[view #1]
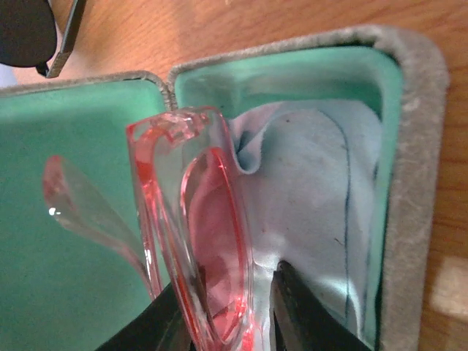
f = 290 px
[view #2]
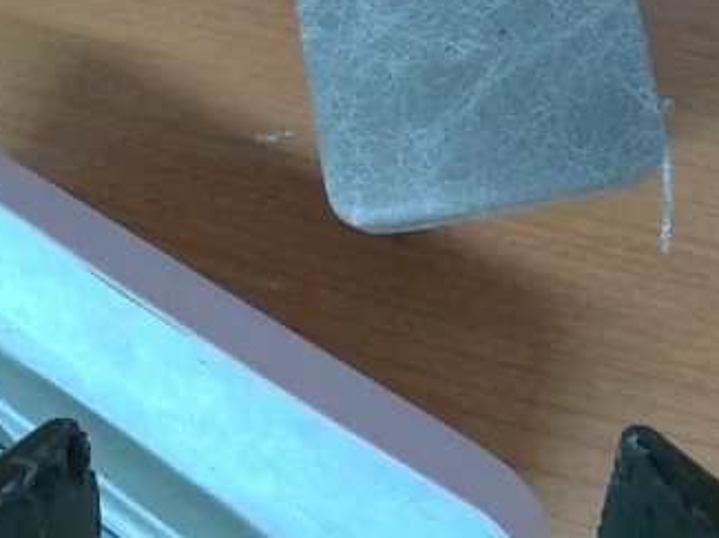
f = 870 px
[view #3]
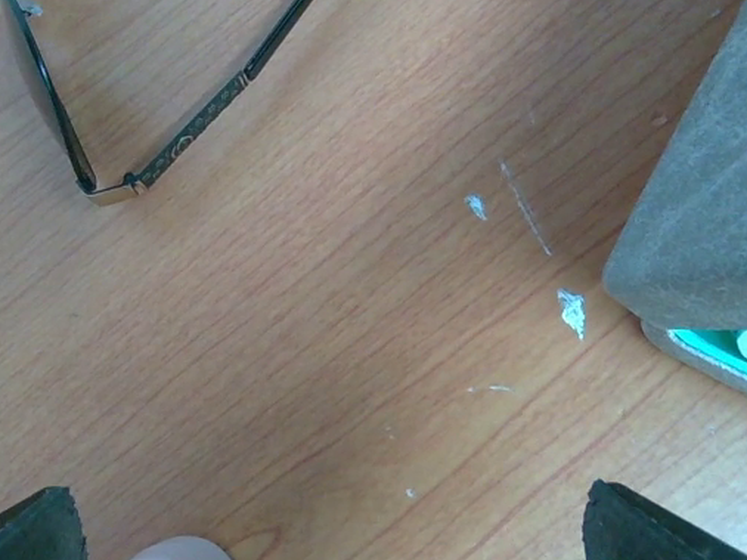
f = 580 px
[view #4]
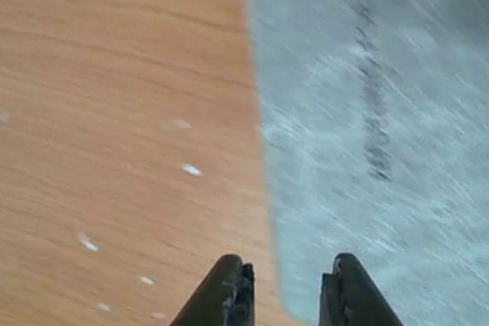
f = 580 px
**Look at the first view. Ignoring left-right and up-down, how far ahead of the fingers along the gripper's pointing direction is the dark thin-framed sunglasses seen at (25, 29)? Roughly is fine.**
13 centimetres from the fingertips.

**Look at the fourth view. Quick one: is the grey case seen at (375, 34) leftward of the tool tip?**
No

